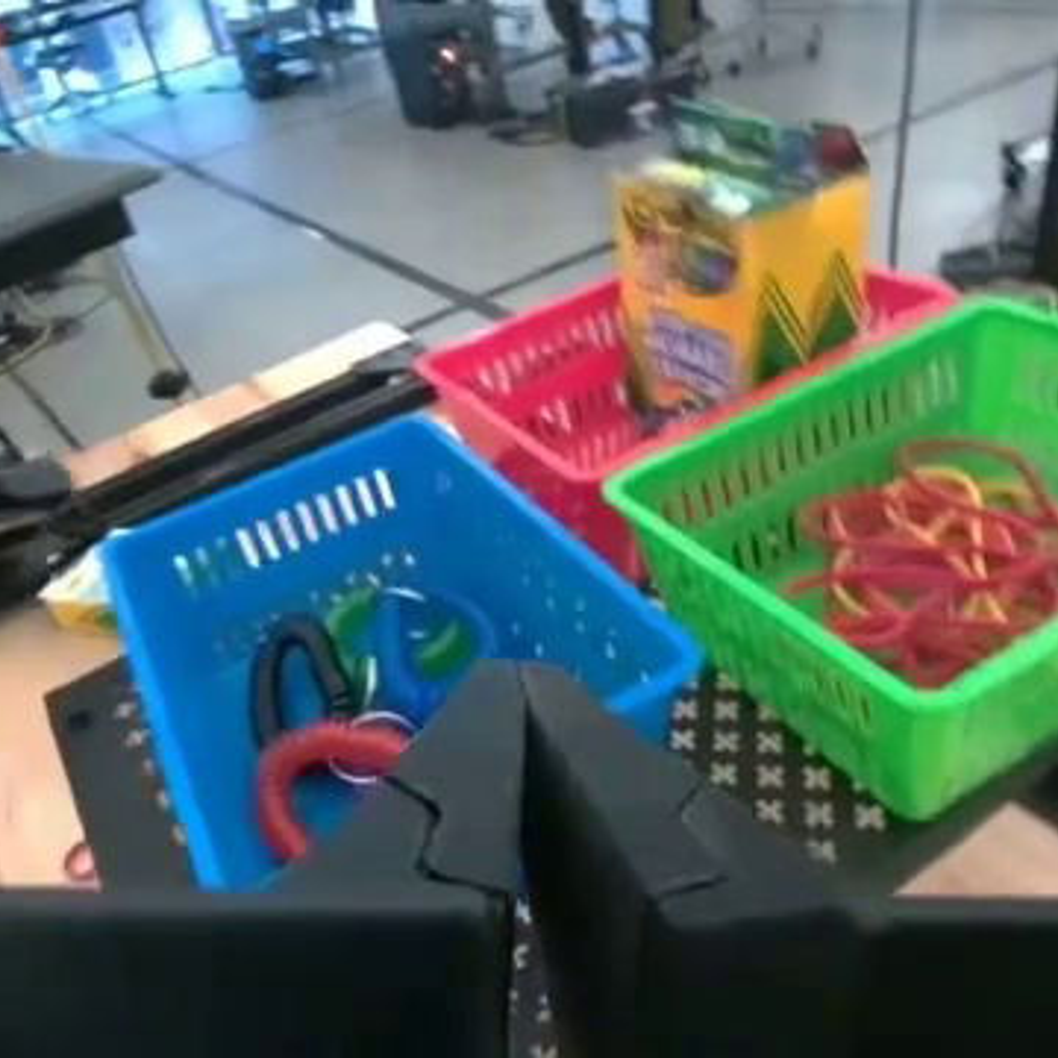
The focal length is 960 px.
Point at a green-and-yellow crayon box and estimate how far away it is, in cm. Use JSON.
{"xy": [745, 218], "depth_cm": 27.8}
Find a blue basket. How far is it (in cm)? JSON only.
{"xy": [383, 512], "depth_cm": 32.3}
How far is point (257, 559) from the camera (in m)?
0.310
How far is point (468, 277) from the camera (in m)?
3.247
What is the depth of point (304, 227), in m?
4.112
